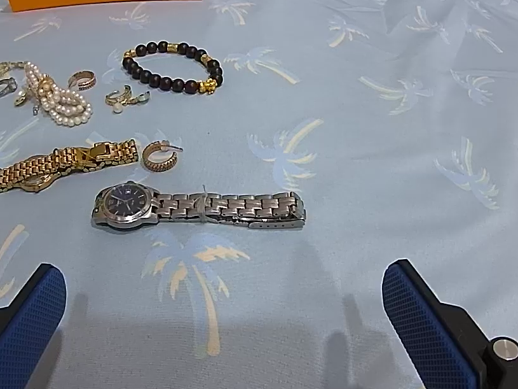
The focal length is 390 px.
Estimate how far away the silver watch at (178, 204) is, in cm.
17.1
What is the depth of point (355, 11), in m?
0.340
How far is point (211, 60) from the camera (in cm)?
25.8
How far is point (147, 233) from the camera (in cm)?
16.6
